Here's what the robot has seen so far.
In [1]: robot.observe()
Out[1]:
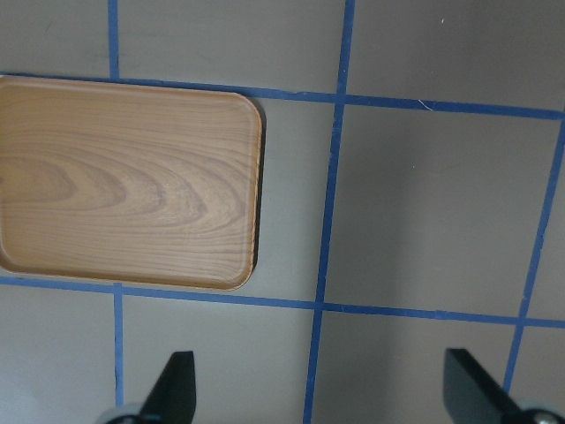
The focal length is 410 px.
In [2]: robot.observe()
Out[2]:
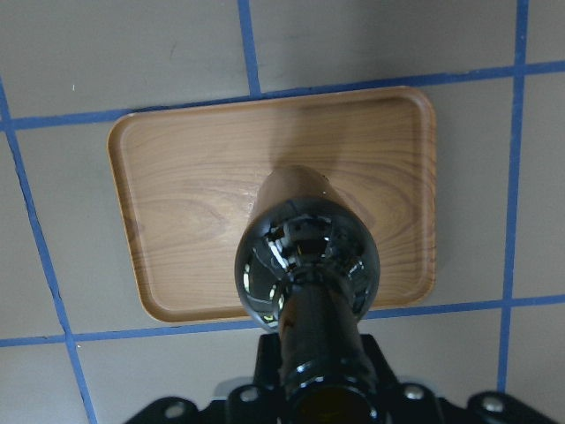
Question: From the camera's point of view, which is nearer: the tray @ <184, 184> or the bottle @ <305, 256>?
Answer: The bottle

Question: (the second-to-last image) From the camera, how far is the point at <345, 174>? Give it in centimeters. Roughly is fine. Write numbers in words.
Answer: Forty-six centimetres

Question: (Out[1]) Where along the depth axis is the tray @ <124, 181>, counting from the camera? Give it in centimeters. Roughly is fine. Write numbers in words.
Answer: Forty-six centimetres

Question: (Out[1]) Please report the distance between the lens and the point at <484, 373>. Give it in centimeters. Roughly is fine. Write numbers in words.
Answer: Thirteen centimetres

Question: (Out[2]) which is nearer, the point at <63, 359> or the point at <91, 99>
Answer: The point at <91, 99>

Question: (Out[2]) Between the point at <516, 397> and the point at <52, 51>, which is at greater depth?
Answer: The point at <516, 397>

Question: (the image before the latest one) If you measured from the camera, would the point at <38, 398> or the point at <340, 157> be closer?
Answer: The point at <340, 157>

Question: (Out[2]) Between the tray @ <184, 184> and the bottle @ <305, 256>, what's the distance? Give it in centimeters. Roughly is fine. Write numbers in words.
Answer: Twenty-six centimetres

